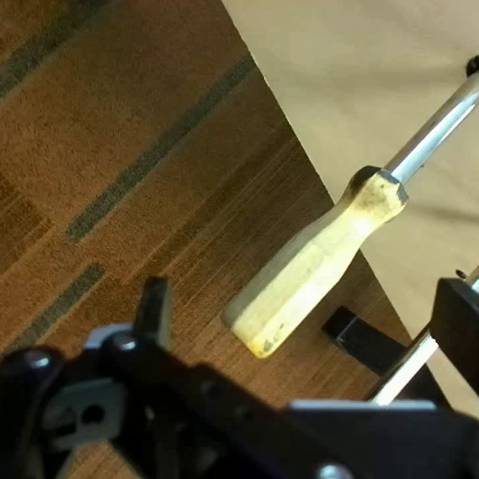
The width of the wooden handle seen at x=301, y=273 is three centimetres.
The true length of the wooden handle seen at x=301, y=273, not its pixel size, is twelve centimetres.
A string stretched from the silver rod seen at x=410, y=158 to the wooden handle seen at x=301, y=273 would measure ten centimetres.
